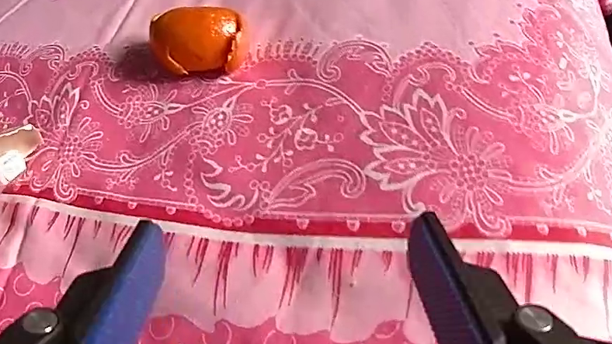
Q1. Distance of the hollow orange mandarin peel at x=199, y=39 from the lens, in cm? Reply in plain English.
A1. From the viewpoint of this photo, the hollow orange mandarin peel at x=199, y=39 is 28.5 cm away.

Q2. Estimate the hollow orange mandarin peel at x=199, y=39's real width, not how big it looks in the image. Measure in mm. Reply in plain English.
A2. The hollow orange mandarin peel at x=199, y=39 is roughly 44 mm across.

